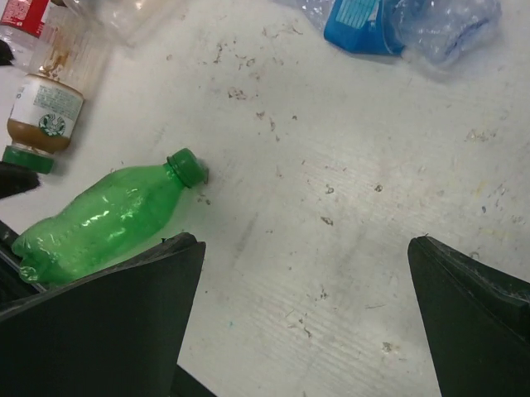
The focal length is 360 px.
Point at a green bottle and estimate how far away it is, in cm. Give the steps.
Location: (69, 246)
Endpoints: (22, 277), (198, 160)
Apparent span = √((198 − 22)² + (277 − 160)²) = 211 px
True span ≈ 16.2 cm
Distance from the camera = focal length × true span / apparent span = 360 × 16.2 / 211 = 27.6 cm
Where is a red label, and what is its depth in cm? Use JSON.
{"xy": [28, 20], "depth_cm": 37.0}
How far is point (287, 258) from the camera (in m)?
0.275
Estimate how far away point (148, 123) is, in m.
0.355
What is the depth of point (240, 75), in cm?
32.8
